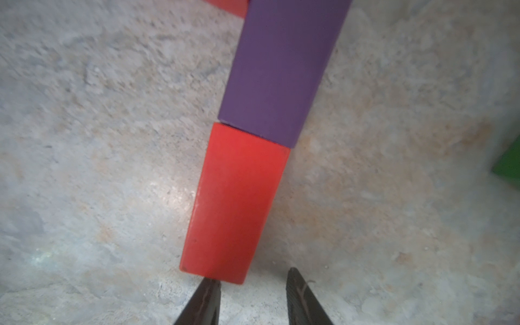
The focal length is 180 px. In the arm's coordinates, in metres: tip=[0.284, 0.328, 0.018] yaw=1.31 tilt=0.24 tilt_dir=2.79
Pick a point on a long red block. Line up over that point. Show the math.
Long red block: pixel (236, 202)
Where the gripper would land: (254, 270)
Gap right in the picture ≈ -0.007 m
Gap up in the picture ≈ 0.044 m
Picture right, in the arm's axes = (cos(yaw), sin(yaw)) = (cos(1.31), sin(1.31)) = (0.258, 0.966)
Picture up, in the arm's axes = (-sin(yaw), cos(yaw)) = (-0.966, 0.258)
Move = gap right × picture right + gap up × picture up = -0.007 × (0.258, 0.966) + 0.044 × (-0.966, 0.258) = (-0.044, 0.005) m
Goal = tip + move = (0.284, 0.328) + (-0.044, 0.005) = (0.240, 0.333) m
Distance to move = √((-0.044)² + 0.005²) = 0.044 m
Lined up already (within 0.02 m)? 0.044 ≥ 0.02, so no
